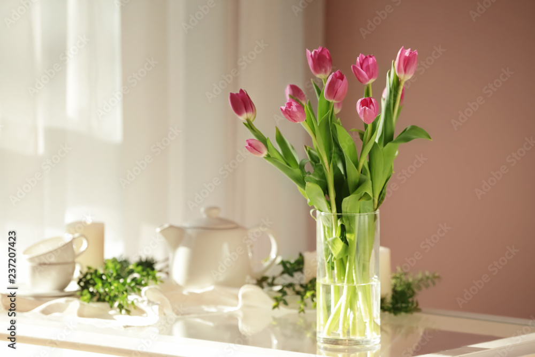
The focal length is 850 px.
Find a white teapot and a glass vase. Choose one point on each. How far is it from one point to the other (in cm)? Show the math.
White teapot: pixel (215, 251), depth: about 163.1 cm
Glass vase: pixel (348, 279), depth: about 131.4 cm
Gap in the image plane: about 22.6 cm
Depth gap = 163.1 - 131.4 = 31.7 cm
Straight-line distance = sqrt(gap in the image plane^2 + depth gap^2) = sqrt(22.6^2 + 31.7^2) = 38.9 cm
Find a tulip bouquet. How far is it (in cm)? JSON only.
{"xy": [341, 182], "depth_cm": 133.7}
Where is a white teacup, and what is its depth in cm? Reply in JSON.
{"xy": [55, 250], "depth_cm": 160.0}
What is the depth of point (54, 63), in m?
2.023
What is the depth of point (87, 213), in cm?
212.4
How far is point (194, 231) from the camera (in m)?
1.648
